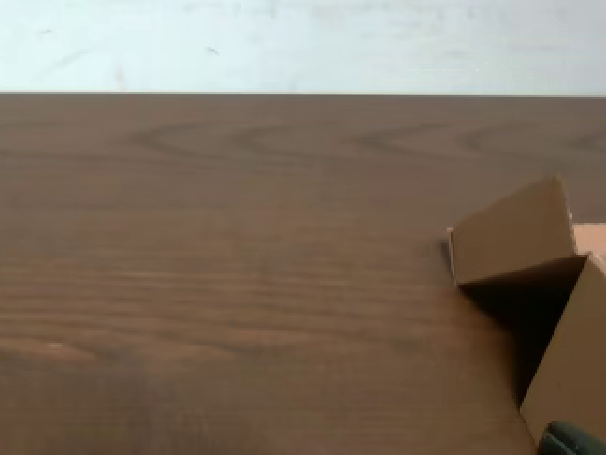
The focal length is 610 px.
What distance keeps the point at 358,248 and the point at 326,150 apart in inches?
5.20

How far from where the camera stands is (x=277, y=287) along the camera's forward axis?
37.4 cm

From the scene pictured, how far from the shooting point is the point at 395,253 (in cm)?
41.2

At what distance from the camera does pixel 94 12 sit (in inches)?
20.96

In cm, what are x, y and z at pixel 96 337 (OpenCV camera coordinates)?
(-11.4, 6.1, 32.4)

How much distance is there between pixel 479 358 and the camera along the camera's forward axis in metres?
0.343

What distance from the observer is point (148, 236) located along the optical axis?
402 millimetres

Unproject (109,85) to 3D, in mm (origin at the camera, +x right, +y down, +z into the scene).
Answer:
(-187, -137, 571)

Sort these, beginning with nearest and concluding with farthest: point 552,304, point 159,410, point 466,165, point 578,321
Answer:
point 578,321, point 159,410, point 552,304, point 466,165

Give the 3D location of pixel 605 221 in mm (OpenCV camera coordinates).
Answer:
(221, -4, 468)

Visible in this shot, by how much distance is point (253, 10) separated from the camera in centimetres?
55.2

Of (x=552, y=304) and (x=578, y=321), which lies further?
(x=552, y=304)

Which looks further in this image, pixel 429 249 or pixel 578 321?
pixel 429 249

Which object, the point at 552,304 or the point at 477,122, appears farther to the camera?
the point at 477,122

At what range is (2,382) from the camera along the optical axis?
0.961 feet

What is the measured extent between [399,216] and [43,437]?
11.02 inches

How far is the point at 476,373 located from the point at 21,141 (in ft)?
1.294

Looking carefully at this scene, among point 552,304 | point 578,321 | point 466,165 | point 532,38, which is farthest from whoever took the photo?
point 532,38

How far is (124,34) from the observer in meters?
0.547

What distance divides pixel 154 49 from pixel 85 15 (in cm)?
6.7

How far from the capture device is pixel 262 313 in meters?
0.354

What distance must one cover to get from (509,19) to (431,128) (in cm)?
13.1

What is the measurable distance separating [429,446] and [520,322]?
11.4 cm
